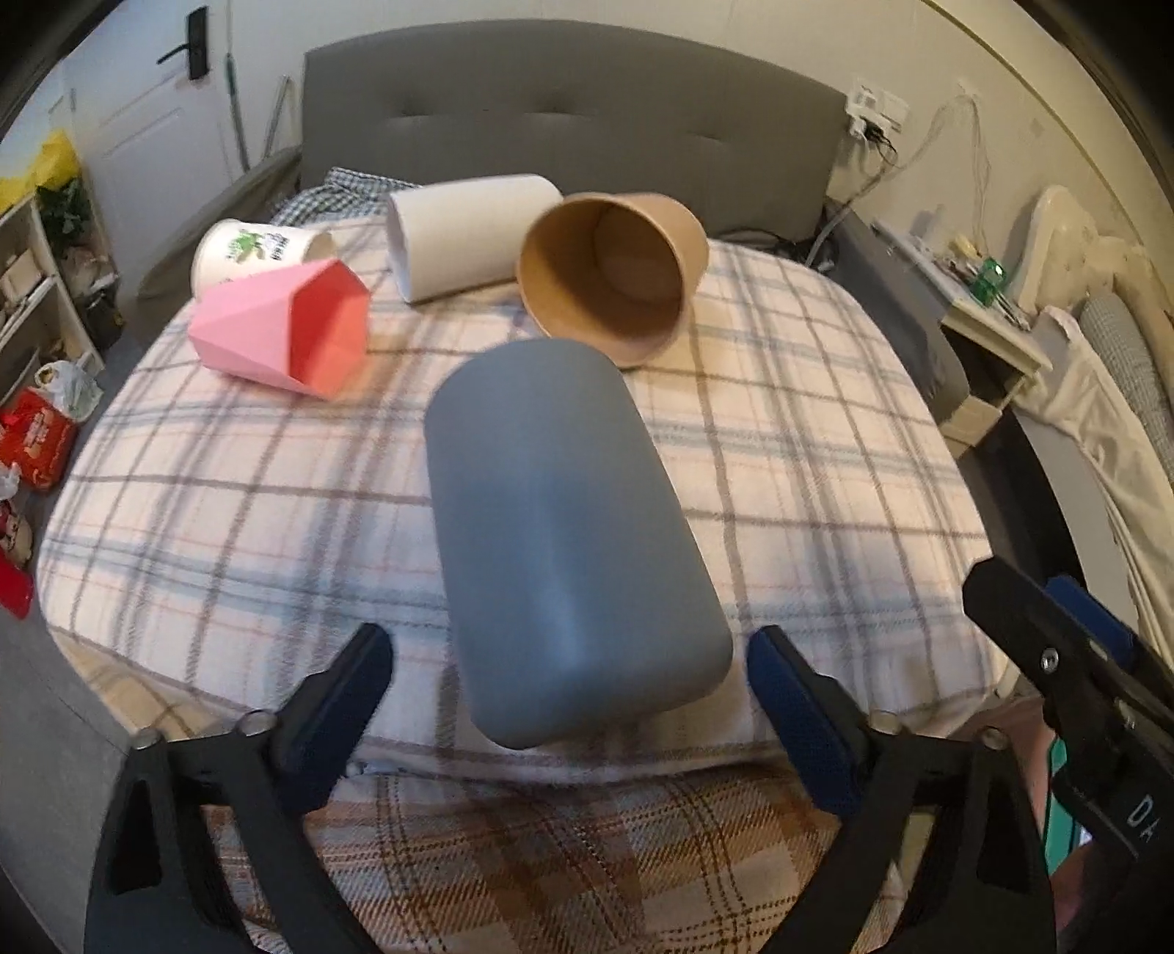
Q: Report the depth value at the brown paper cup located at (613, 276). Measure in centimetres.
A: About 25.9 cm.
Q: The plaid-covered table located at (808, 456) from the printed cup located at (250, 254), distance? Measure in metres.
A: About 0.332 m.
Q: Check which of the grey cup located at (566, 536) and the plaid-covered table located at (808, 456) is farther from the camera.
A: The plaid-covered table.
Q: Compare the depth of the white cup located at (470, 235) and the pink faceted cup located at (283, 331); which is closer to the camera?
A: The pink faceted cup.
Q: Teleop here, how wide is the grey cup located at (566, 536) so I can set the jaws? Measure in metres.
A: About 0.063 m.
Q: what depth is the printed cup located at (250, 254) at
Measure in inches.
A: About 7.3 in.
